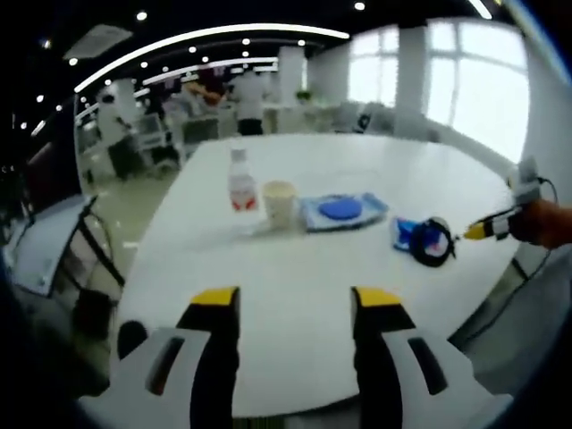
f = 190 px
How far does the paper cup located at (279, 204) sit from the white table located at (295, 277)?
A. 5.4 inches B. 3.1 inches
A.

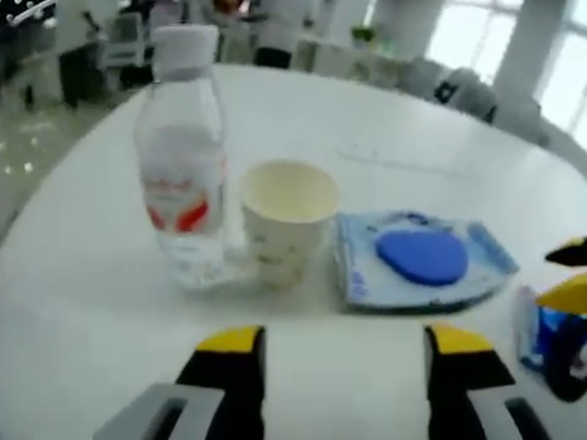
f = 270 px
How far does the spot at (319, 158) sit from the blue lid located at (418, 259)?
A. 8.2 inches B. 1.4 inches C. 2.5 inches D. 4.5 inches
A.

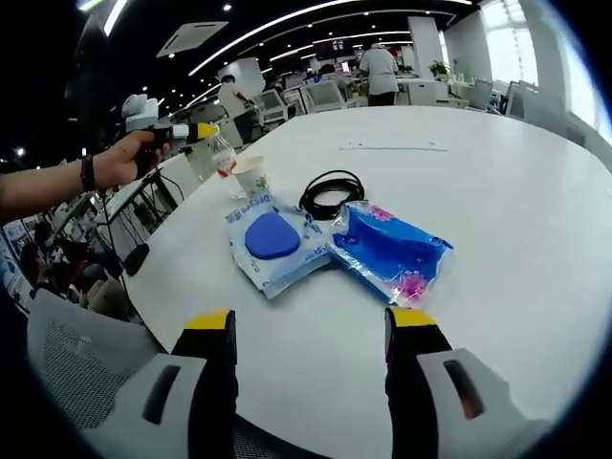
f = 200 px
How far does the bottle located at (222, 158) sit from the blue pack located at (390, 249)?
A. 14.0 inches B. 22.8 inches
A.

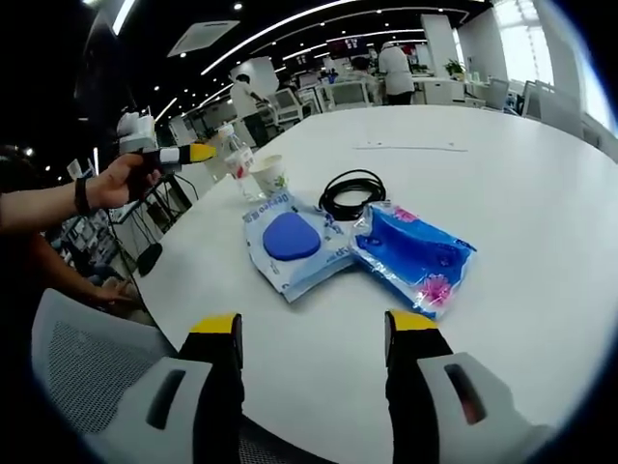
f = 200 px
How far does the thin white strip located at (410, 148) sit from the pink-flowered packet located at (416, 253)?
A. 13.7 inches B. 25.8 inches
A.

